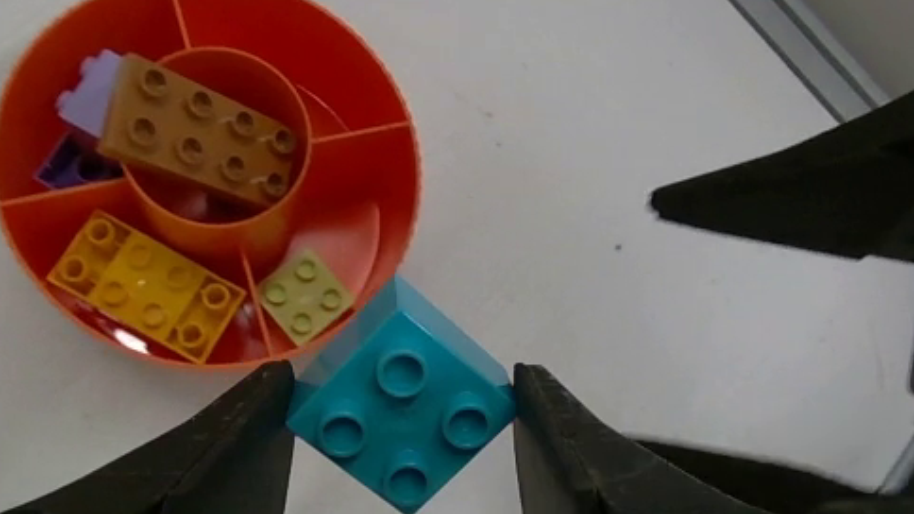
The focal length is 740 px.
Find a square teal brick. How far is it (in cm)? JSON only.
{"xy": [401, 397], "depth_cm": 13.2}
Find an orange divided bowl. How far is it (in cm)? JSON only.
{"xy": [342, 212], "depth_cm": 34.1}
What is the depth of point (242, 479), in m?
0.11
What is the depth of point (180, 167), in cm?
23.1
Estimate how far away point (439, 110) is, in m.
0.39
